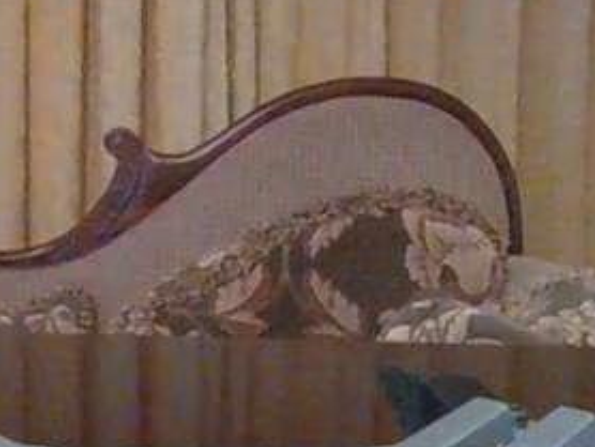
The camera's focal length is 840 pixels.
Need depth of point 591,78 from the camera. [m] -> About 2.33 m
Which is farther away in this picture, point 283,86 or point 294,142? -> Point 283,86
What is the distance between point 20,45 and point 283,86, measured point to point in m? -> About 0.71 m
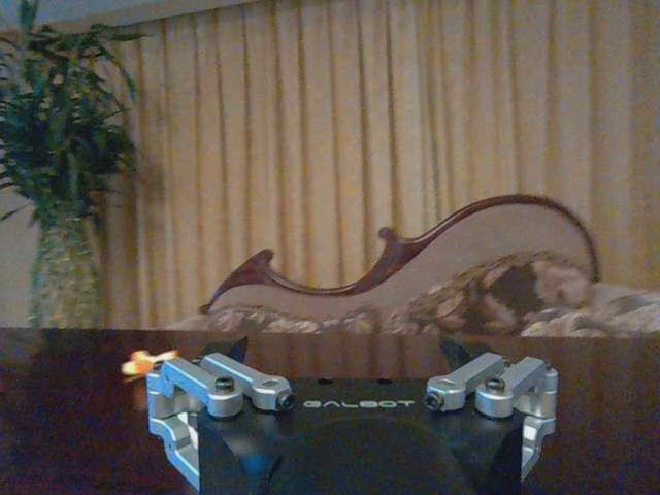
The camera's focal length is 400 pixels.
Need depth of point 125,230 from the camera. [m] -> About 2.60 m
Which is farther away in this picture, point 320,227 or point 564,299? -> Point 320,227
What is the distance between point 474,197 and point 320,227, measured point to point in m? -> About 0.85 m
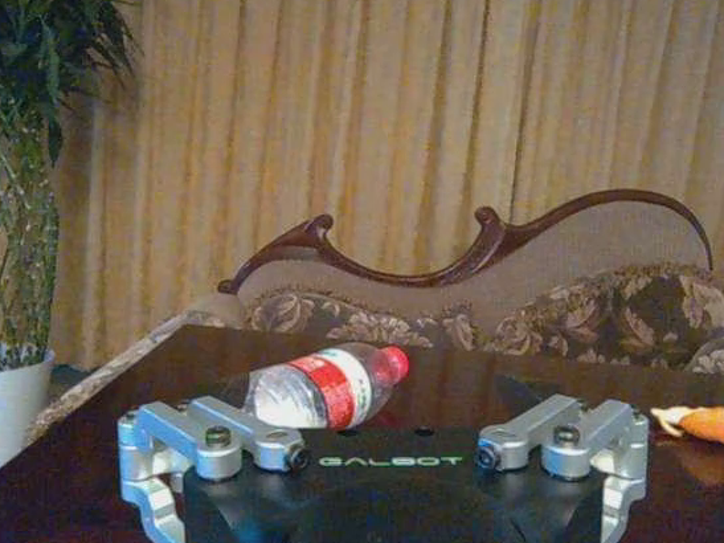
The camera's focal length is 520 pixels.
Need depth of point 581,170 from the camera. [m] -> About 2.30 m
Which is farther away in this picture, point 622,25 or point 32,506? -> Point 622,25
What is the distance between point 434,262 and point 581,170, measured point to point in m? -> About 0.77 m
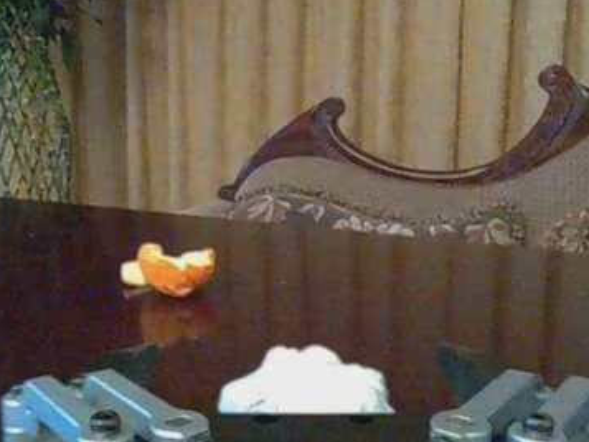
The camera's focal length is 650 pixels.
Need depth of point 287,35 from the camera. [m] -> About 2.31 m
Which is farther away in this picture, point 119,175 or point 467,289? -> Point 119,175
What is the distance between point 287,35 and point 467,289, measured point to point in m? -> About 2.06 m
